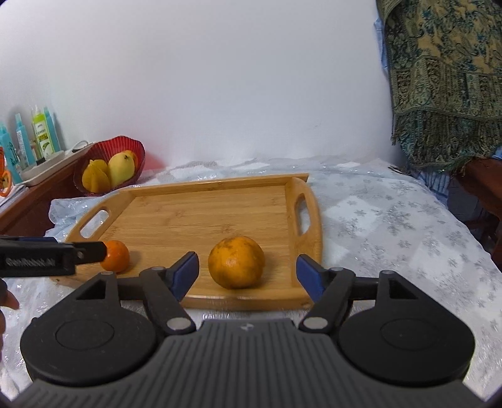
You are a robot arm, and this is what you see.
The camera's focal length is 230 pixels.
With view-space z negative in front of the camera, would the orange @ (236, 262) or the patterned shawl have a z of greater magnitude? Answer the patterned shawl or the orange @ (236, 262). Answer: the patterned shawl
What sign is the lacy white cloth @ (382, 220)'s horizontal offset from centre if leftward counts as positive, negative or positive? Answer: negative
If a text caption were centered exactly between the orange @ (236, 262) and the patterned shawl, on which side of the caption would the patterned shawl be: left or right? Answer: right
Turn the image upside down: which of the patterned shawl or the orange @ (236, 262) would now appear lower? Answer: the patterned shawl
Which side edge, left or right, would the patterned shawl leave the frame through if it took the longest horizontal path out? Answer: left
